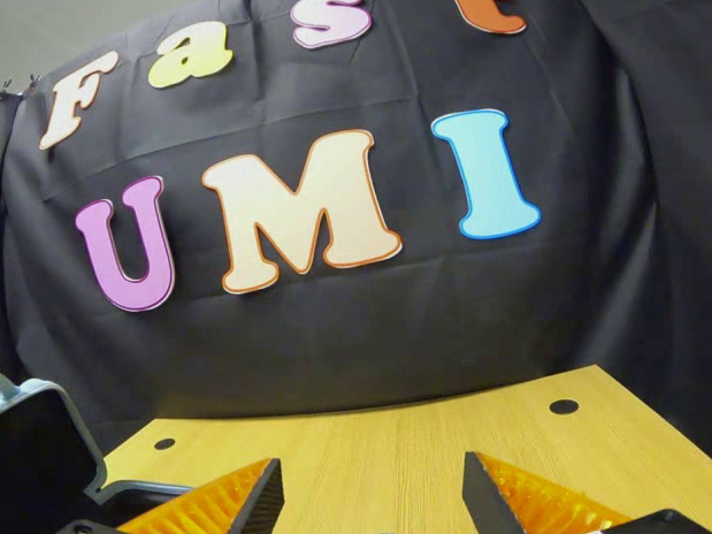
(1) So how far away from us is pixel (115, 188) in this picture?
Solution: 0.736 m.
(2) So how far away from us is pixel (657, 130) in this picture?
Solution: 0.596 m.
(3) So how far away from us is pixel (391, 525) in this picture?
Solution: 0.366 m.
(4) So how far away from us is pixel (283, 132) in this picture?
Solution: 0.751 m.
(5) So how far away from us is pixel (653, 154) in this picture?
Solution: 0.634 m.
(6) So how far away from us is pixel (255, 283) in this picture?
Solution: 0.703 m.
